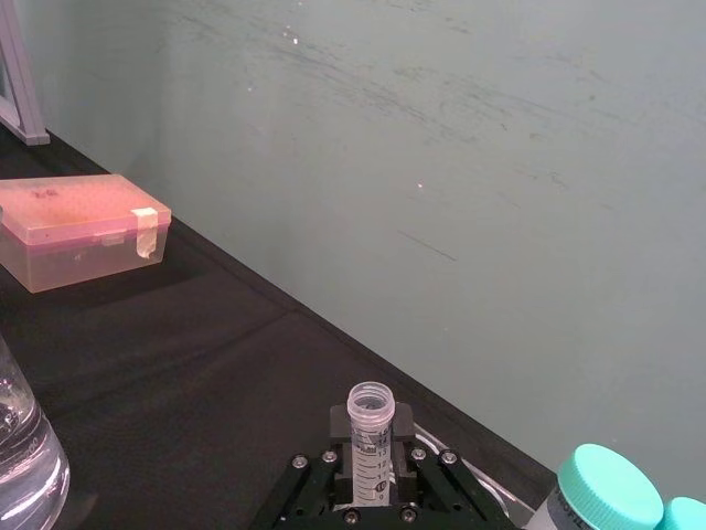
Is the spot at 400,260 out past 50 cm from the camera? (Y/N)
Y
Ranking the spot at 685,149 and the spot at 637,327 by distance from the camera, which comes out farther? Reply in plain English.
It's the spot at 637,327.
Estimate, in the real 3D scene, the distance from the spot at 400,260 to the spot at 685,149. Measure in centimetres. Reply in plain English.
roughly 41.4 cm
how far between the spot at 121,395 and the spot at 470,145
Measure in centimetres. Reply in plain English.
About 55.3 cm, straight-line.
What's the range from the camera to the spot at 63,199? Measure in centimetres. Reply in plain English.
About 34.7 cm from the camera.
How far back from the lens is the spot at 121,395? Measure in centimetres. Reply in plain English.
27.8 cm from the camera.
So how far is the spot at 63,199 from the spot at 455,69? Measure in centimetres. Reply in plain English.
It comes to 52.6 cm.
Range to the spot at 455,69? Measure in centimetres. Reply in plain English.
The depth is 62.5 cm.
